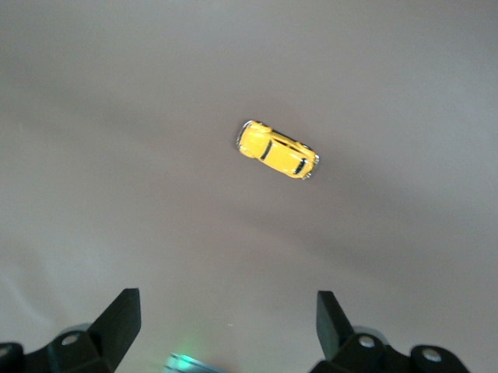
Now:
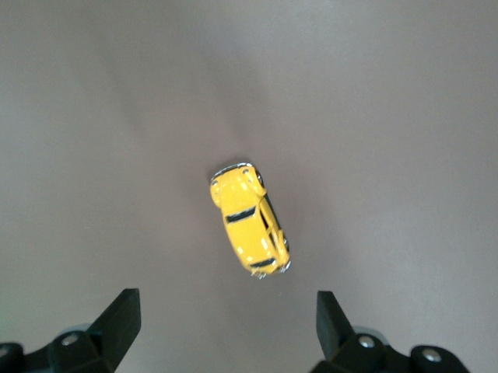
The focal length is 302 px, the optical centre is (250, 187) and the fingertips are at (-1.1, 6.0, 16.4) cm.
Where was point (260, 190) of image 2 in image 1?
[267, 129]
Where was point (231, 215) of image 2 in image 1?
[261, 155]
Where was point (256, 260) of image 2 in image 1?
[295, 167]
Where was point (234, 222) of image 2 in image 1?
[266, 156]
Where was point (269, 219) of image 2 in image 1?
[284, 140]
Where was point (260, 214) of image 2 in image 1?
[276, 141]
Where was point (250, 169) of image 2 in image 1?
[252, 122]
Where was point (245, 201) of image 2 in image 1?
[263, 141]
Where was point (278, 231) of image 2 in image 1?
[295, 142]
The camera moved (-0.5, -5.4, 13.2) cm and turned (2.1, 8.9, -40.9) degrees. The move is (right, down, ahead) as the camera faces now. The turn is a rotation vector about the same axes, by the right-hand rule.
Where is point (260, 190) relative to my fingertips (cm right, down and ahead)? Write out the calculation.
Same point in image 1: (267, 129)
Lens distortion: small
Without the rotation = (267, 129) rotated by (-2.1, -8.9, 40.9) degrees = (254, 149)
Parallax in y = 149 - 190 = -41 px
Pixels from centre = 149 - 187 = -38 px
Depth = (focal length × move down - pixels from centre × move ahead) / parallax = (302 × (-5.4) - (-38) × 13.2) / (-41) = (-1630.8 - (-501.6)) / (-41) = -1129.2 / (-41) = 27.5 cm
Right of the camera = (x - centre x) × depth / focal length = (260 - 250) × 27.5 / 302 = 0.9 cm
Down from the camera = (y - centre y) × depth / focal length = (190 - 187) × 27.5 / 302 = 0.3 cm
From the fingertips = (right, down, depth) - fingertips = (0.9, 0.3, 27.5) - (-1.1, 6.0, 16.4) = (2.0, -5.7, 11.1) cm
Would the fingertips close on that exact spot? no
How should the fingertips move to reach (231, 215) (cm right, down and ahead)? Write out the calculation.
Same point in image 1: (261, 155)
Lens distortion: small
Without the rotation = (261, 155) rotated by (-2.1, -8.9, 40.9) degrees = (232, 164)
Parallax in y = 164 - 215 = -51 px
Pixels from centre = 164 - 187 = -23 px
Depth = (focal length × move down - pixels from centre × move ahead) / parallax = (302 × (-5.4) - (-23) × 13.2) / (-51) = (-1630.8 - (-303.6)) / (-51) = -1327.2 / (-51) = 26.0 cm
Right of the camera = (x - centre x) × depth / focal length = (231 - 250) × 26.0 / 302 = -1.6 cm
Down from the camera = (y - centre y) × depth / focal length = (215 - 187) × 26.0 / 302 = 2.4 cm
From the fingertips = (right, down, depth) - fingertips = (-1.6, 2.4, 26.0) - (-1.1, 6.0, 16.4) = (-0.5, -3.6, 9.6) cm
Would the fingertips close on that exact spot? no
